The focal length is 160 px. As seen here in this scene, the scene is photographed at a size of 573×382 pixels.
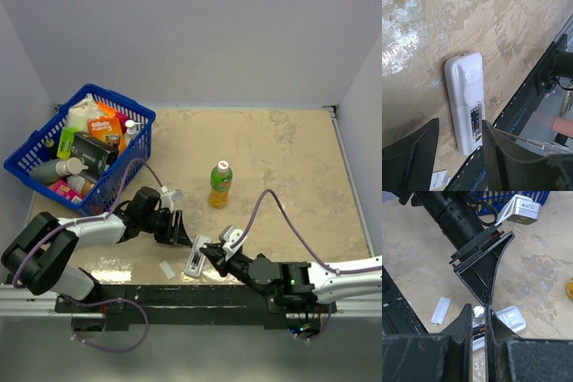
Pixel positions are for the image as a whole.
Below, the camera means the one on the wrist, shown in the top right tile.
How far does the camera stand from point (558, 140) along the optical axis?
2014 mm

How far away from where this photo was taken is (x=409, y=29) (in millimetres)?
121

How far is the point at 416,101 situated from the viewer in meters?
0.14

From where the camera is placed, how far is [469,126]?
0.601ft

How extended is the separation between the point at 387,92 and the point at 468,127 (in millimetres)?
98

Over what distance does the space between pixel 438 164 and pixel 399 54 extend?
13.9cm

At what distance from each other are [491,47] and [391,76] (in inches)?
5.32

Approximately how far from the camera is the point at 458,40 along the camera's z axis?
16.2cm

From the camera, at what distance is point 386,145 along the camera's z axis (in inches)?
5.10

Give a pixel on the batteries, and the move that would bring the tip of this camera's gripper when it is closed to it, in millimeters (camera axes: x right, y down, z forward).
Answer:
(474, 118), offset (13, 2, 38)

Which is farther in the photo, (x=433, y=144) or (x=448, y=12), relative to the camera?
(x=448, y=12)

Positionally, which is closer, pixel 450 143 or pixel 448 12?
pixel 448 12

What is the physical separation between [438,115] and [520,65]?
0.20 metres

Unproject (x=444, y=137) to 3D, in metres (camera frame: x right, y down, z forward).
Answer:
(-0.040, 0.051, 0.185)

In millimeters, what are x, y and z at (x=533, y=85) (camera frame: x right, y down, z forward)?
(130, -23, 367)

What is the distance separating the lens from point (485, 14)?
0.18 m

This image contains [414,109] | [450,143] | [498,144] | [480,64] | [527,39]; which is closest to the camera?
[498,144]

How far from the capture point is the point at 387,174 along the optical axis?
49 millimetres
